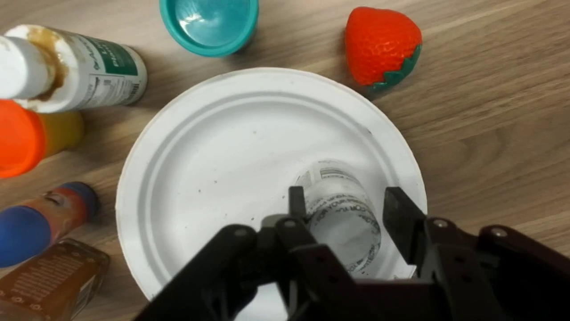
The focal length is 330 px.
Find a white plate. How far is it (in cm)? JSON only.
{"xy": [264, 121], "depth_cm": 23.2}
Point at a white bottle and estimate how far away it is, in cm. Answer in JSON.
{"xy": [68, 72], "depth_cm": 15.5}
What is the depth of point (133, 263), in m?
0.240
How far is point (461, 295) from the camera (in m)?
0.080
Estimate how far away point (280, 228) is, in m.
0.122
